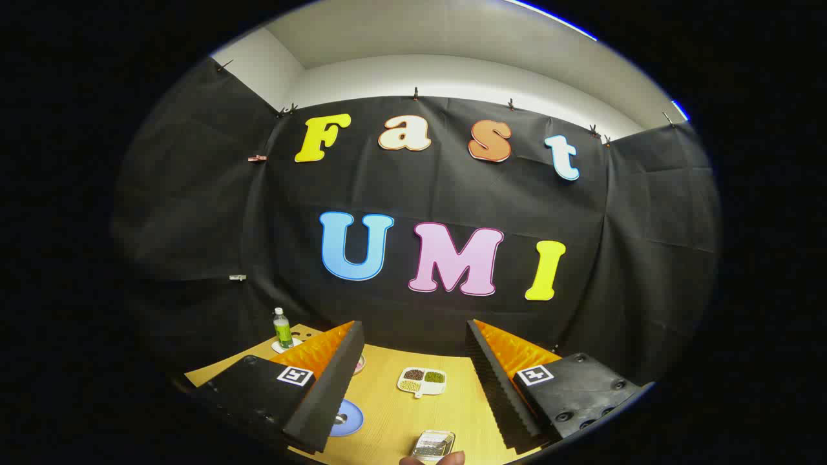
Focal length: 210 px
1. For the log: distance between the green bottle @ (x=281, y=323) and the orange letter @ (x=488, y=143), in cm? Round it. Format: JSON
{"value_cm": 122}
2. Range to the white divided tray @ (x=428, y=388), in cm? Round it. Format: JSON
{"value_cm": 53}
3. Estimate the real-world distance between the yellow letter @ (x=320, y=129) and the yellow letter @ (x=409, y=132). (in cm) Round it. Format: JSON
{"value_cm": 49}
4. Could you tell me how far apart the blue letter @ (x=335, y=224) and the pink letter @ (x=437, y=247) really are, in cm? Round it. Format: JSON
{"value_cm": 47}
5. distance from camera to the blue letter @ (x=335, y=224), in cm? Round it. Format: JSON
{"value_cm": 90}
